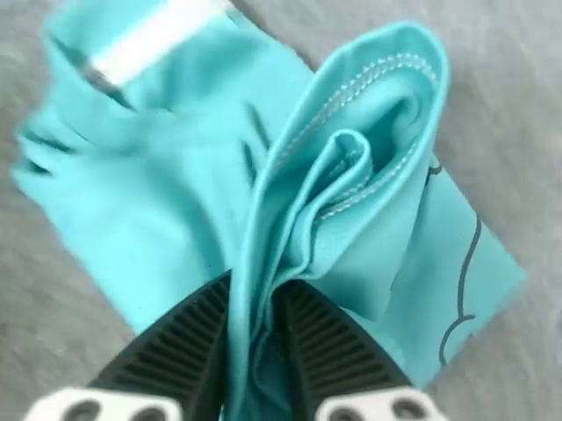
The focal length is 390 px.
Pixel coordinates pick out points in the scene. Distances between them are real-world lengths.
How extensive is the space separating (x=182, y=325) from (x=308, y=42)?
4.74 inches

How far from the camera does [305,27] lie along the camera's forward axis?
0.160 m

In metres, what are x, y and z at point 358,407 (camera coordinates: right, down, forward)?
(0.012, 0.036, 0.072)

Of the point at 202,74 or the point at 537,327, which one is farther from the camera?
the point at 537,327

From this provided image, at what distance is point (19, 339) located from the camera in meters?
0.167

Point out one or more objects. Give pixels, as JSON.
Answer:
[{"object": "teal shirt", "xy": [351, 174]}]

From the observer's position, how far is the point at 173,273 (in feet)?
0.439

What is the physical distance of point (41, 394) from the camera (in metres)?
0.170

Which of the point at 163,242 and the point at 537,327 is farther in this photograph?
the point at 537,327

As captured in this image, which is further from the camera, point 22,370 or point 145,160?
point 22,370

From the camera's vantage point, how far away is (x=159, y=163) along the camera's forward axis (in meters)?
0.139

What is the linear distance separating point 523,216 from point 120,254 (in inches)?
6.48

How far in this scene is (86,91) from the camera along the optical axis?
0.136 metres

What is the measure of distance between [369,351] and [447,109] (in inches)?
4.59

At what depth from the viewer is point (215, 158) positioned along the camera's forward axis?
14.0cm

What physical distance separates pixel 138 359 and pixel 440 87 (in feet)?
0.349

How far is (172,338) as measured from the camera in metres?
0.093

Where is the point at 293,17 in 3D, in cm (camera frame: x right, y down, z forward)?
(0.2, -7.8, 16.0)
